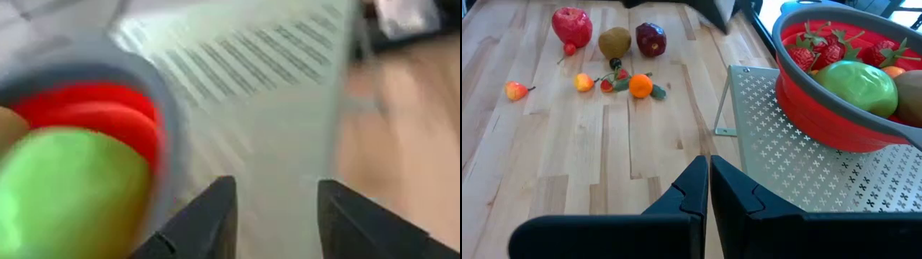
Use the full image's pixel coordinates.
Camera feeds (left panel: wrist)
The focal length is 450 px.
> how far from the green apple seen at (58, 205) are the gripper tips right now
approx 0.106 meters
